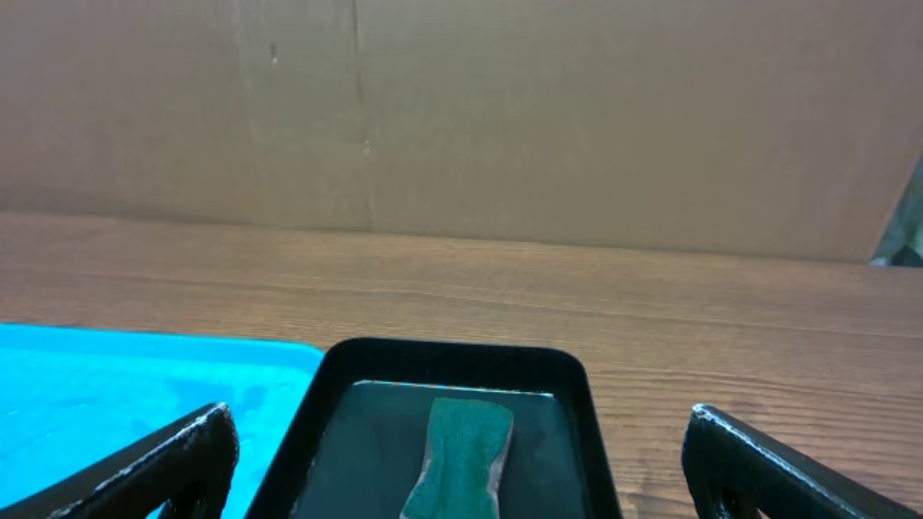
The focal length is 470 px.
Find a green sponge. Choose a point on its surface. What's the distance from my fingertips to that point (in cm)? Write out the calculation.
Where the fingertips would meet: at (456, 429), depth ≈ 9.5 cm
Green sponge: at (465, 447), depth ≈ 27.9 cm
Forward = object depth − fingertip depth = 27.9 − 9.5 = 18.4 cm
Right of the fingertips ≈ 0.5 cm
Down from the fingertips ≈ 7.9 cm
Straight-line distance = √(forward² + right² + down²) = √(18.4² + 0.5² + 7.9²) = 20.0 cm
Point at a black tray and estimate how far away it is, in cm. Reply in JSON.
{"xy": [449, 348], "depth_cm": 35.1}
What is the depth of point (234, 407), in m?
0.342
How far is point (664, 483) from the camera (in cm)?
29.4
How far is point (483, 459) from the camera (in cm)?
27.2
